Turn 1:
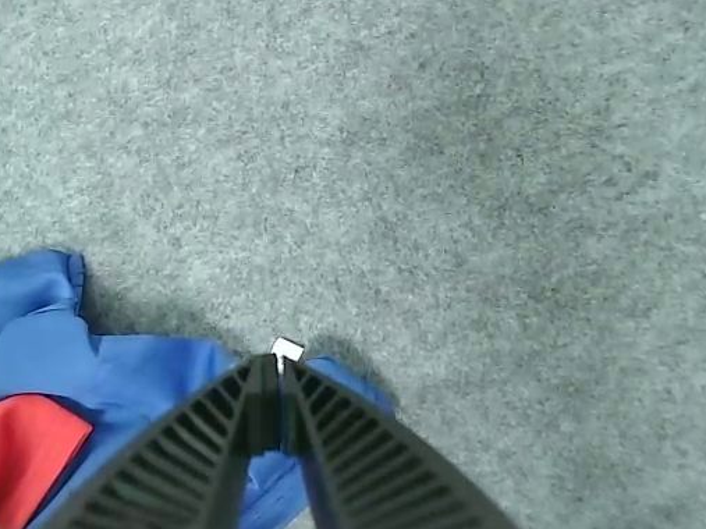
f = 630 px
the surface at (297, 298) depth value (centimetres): 28.8
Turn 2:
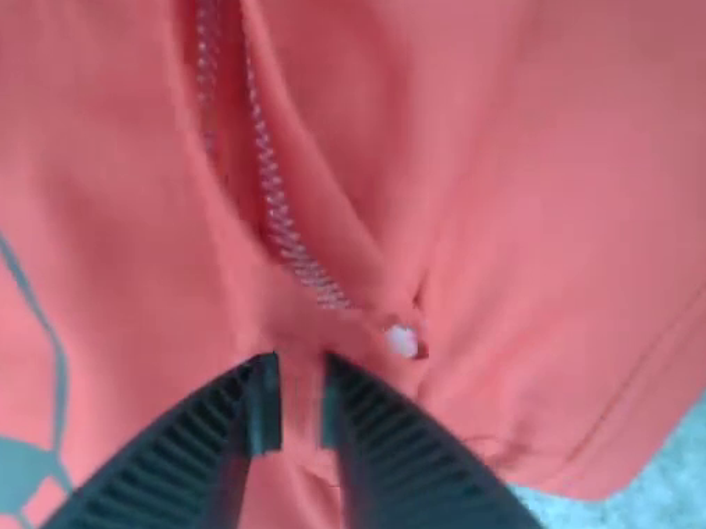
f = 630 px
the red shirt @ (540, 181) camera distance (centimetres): 14.8
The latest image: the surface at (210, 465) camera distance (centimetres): 9.9
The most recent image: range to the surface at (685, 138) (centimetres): 15.3
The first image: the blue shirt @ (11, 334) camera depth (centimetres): 26.8
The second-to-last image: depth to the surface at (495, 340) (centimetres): 27.9
